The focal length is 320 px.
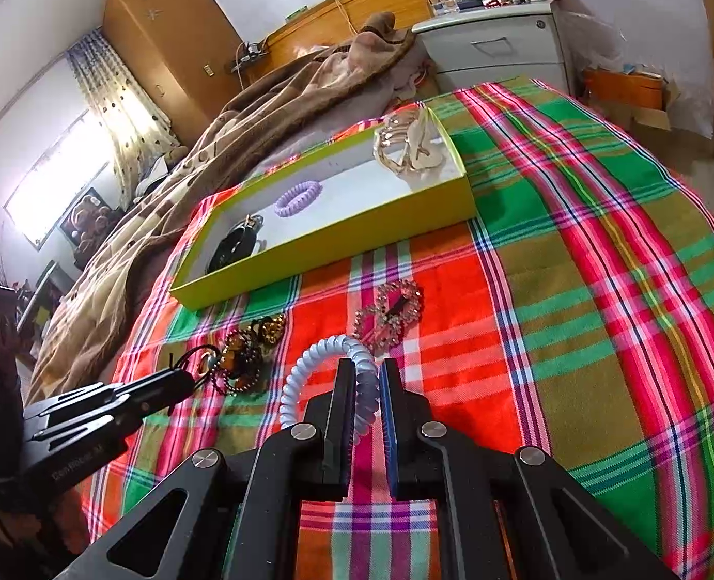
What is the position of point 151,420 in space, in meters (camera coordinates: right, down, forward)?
(-0.180, 0.113, 0.218)

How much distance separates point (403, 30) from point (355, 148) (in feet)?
2.679

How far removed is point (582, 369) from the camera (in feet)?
0.361

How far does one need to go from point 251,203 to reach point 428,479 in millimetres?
360

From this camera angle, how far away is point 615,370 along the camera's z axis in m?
0.101

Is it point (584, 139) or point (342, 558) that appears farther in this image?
point (584, 139)

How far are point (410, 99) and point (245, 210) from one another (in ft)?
2.184

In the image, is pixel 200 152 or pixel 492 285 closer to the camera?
pixel 492 285

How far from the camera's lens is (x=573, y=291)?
0.133m

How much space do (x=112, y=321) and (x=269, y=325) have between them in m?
0.618

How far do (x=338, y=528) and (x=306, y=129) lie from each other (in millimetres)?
682

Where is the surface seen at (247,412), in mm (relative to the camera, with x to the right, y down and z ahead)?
(-68, 76, 178)

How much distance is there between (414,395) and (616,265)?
0.131 metres

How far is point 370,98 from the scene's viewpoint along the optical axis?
2.193ft

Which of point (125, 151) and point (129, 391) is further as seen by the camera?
point (125, 151)

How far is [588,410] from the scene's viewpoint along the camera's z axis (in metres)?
0.098

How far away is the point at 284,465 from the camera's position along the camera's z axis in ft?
0.211

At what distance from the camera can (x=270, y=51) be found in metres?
1.461

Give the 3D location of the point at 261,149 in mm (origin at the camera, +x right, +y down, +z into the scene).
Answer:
(-200, -291, 596)

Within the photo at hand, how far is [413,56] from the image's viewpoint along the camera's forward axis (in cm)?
72.5

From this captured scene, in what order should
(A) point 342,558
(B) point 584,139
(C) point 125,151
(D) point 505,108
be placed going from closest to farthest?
1. (A) point 342,558
2. (B) point 584,139
3. (D) point 505,108
4. (C) point 125,151

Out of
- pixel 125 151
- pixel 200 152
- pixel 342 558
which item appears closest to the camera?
pixel 342 558

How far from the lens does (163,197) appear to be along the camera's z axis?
0.963m
